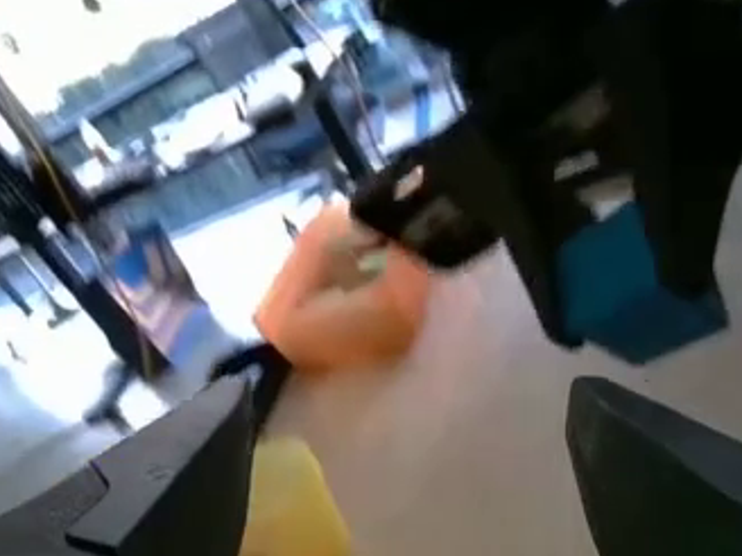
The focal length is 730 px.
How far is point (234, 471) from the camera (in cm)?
9.3
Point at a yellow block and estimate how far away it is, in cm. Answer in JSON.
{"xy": [297, 534], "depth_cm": 38.1}
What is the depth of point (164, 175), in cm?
214.5
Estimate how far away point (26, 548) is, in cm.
6.0
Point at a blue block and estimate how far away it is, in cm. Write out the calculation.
Pixel: (627, 315)
Edge pixels: (571, 238), (678, 348)
Apparent span = sqrt((678 - 571)^2 + (348 - 238)^2) = 153 px
Physical span ≈ 4.1 cm
Distance from the camera = focal length * physical span / apparent span = 730 * 4.1 / 153 = 19.6 cm
